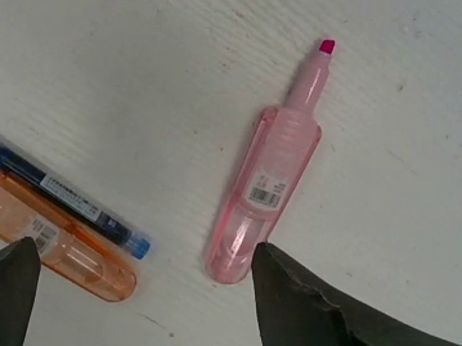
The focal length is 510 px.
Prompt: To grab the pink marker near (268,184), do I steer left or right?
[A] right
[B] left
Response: [A]

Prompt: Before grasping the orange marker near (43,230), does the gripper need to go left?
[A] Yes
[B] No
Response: [A]

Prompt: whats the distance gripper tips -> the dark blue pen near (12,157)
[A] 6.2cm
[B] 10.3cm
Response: [B]

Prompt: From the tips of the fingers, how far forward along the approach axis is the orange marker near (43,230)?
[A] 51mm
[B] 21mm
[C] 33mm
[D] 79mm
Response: [A]

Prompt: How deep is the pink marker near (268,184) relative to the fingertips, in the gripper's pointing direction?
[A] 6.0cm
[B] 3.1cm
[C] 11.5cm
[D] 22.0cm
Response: [A]

